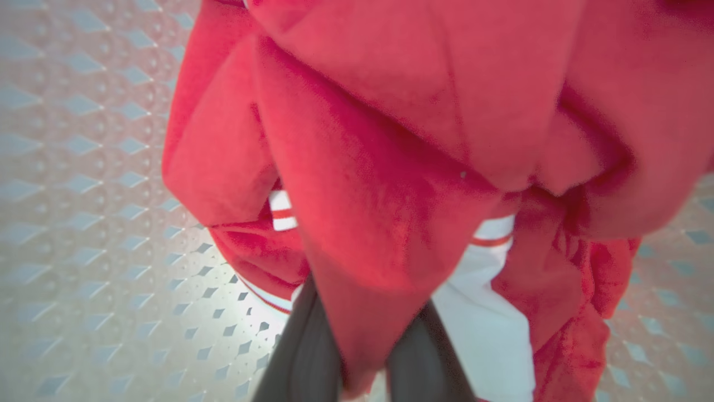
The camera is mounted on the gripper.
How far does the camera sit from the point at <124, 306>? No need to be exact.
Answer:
roughly 21 centimeters
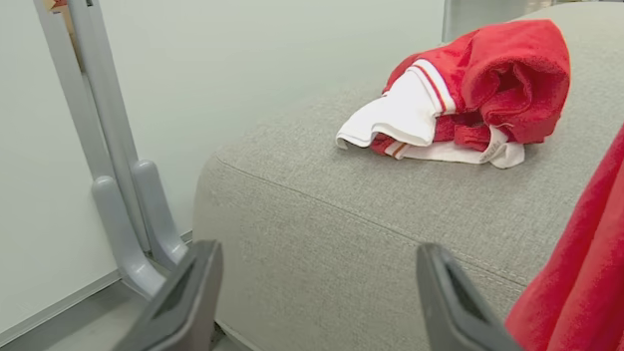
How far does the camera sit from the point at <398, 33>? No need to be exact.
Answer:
roughly 122 centimeters
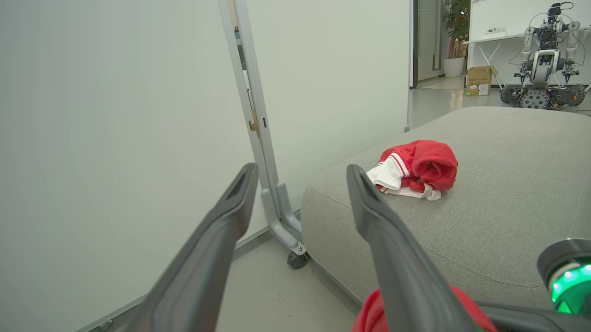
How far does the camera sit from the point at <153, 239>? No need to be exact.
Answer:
roughly 65 centimeters
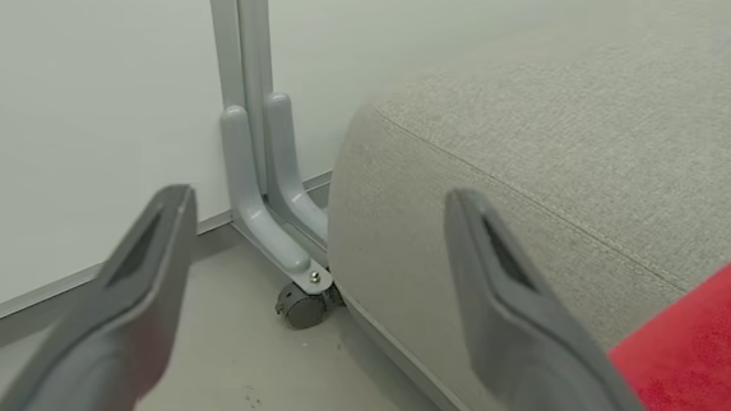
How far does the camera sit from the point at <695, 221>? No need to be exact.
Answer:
roughly 43 centimeters
